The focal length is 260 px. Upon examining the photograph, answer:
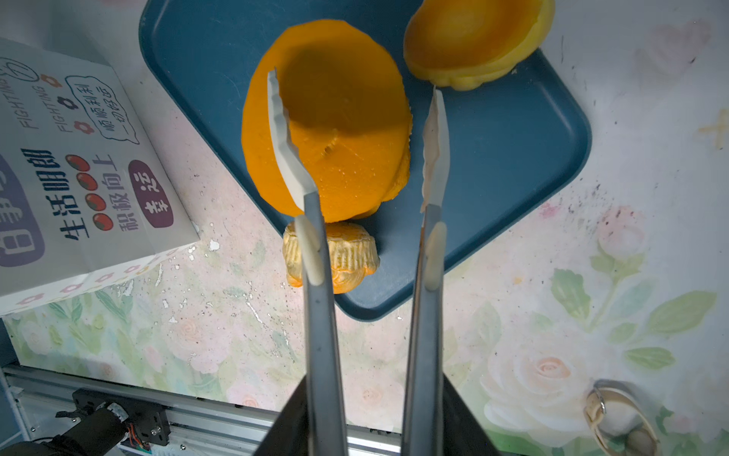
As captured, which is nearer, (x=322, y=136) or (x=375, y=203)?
(x=322, y=136)

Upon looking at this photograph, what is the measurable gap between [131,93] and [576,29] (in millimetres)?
451

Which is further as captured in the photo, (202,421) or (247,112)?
(202,421)

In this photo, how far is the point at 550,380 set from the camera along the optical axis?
0.263 m

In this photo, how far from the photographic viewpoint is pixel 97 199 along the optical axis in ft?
0.763

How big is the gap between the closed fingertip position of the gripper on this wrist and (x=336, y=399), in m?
0.026

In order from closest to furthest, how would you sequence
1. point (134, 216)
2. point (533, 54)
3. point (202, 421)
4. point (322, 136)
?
point (322, 136)
point (533, 54)
point (134, 216)
point (202, 421)

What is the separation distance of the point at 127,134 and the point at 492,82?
0.372 m

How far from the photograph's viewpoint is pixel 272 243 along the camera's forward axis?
0.302 metres

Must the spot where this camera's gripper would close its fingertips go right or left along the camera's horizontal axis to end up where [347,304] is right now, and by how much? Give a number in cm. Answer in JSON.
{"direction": "left", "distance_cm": 2.5}

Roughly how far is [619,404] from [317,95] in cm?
35.4

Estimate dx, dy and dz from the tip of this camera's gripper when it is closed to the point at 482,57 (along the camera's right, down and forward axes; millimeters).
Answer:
(72, -159, 69)

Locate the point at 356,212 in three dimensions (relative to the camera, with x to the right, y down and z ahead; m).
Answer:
(-0.009, -0.017, 0.175)

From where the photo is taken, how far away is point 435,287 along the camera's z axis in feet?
0.274

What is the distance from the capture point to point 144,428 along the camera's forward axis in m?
0.429

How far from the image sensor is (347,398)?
1.077 feet

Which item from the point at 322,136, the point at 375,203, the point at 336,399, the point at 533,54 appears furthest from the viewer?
the point at 533,54

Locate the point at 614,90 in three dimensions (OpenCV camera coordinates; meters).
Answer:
(0.190, -0.109, 0.200)

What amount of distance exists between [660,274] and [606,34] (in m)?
0.189

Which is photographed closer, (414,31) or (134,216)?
(414,31)

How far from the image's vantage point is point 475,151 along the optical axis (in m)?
0.228

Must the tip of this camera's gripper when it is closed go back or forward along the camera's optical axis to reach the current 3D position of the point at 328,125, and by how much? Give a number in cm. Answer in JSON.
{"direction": "forward", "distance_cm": 5.6}

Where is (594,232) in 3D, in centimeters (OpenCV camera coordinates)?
(19.5, -0.6, 22.5)

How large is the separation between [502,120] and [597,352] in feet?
0.736

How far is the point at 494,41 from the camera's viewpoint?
15.9 centimetres

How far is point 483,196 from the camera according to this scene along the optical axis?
23.4 cm

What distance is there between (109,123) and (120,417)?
1.450 feet
